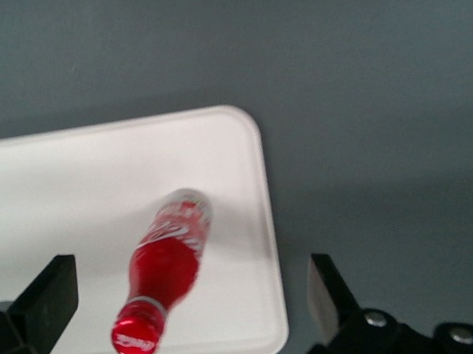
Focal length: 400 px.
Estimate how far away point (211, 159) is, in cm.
36.3
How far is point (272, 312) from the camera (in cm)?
38.4
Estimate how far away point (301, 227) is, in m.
0.371
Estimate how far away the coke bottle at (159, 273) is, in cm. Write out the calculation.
Real span ≈ 4.3 cm
Endpoints: (129, 264), (193, 285)
Apparent span = √((193 - 129)² + (285 - 264)²) = 67 px
Depth = focal length × real span / apparent span = 400 × 4.3 / 67 = 25.7 cm
